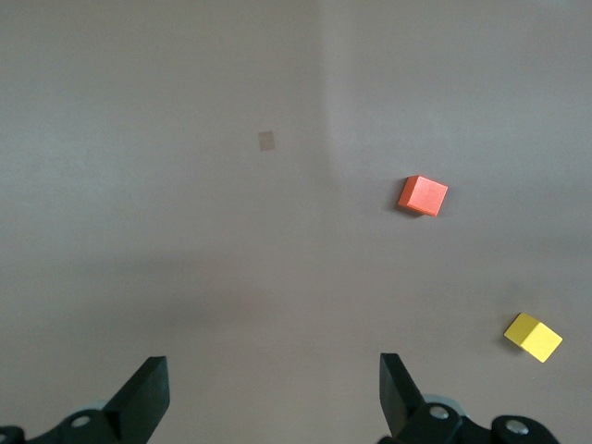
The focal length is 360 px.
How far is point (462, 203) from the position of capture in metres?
0.583

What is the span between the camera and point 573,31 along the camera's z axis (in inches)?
22.10

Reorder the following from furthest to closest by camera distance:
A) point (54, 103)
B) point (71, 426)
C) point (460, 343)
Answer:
point (460, 343) → point (54, 103) → point (71, 426)

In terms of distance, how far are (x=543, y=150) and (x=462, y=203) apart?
157 mm

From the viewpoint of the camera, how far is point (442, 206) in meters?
0.583

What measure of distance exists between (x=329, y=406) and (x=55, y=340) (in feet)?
1.539

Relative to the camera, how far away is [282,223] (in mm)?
577

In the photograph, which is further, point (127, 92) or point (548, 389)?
point (548, 389)

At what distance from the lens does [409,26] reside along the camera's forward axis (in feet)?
1.815

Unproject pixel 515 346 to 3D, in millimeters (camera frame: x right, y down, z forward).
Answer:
(372, 206, 610)

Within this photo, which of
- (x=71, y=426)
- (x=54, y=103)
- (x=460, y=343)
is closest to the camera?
(x=71, y=426)

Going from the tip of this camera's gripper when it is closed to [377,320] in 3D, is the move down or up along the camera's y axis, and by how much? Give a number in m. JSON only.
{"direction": "down", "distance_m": 0.095}

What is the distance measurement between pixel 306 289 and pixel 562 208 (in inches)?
17.53

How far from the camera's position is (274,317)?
592mm

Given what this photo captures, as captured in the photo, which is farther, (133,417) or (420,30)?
(420,30)

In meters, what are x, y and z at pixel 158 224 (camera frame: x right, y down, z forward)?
(-0.224, -0.003, 0.572)

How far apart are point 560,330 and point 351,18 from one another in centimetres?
62.3

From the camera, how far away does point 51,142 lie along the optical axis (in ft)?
1.819

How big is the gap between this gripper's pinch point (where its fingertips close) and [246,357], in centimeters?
46.7

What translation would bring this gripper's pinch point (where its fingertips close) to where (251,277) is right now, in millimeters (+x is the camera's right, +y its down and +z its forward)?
(-67, 21, 420)

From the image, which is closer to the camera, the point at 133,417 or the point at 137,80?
the point at 133,417

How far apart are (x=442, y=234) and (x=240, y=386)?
0.422 meters

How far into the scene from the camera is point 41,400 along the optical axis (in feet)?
1.948

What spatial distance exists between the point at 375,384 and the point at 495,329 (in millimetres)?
225

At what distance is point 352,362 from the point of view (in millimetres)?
603

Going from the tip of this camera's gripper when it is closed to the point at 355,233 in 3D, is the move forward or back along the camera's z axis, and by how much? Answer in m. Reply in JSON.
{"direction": "forward", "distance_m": 0.418}

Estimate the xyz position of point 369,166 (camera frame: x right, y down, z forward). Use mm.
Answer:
(113, -94, 573)
